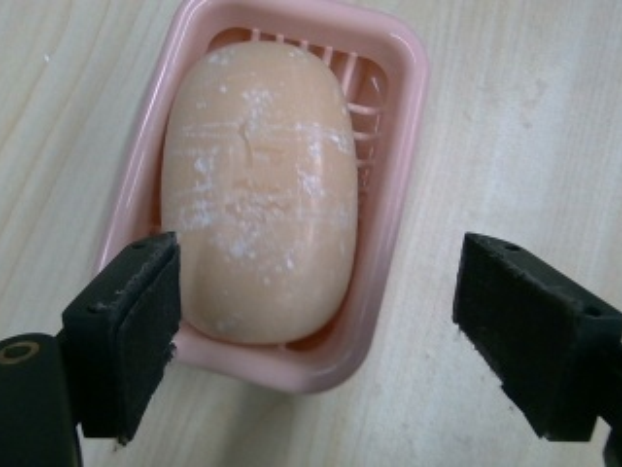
does pixel 343,35 exceed 28cm in distance from the camera
1. Yes
2. No
Answer: 2
Estimate how far from the lens the soap at 259,183 is.
1. 11.4cm
2. 3.6cm
3. 6.4cm
Answer: 1
Looking from the camera, how much further away is pixel 453,213 than pixel 183,337?
1. 0.7cm
2. 2.4cm
3. 4.4cm
4. 1.3cm
Answer: 3
Tell me the distance from the camera to pixel 313,403.
1. 9.0cm
2. 15.1cm
Answer: 2
Okay, pixel 65,195 versus pixel 296,290: which one's closer to the camera?
1. pixel 296,290
2. pixel 65,195
Answer: 1
please estimate depth for pixel 471,209
1. 32.4cm
2. 16.7cm
3. 63.0cm
4. 8.6cm
Answer: 2
I want to know how far the soap at 259,183 is from pixel 313,403.
1. 17.7cm
2. 78.1cm
3. 37.2cm
4. 8.4cm
Answer: 4
Next, the distance between pixel 65,195 and pixel 296,290.
1. 10.2cm
2. 1.4cm
3. 5.2cm
4. 2.7cm
Answer: 1
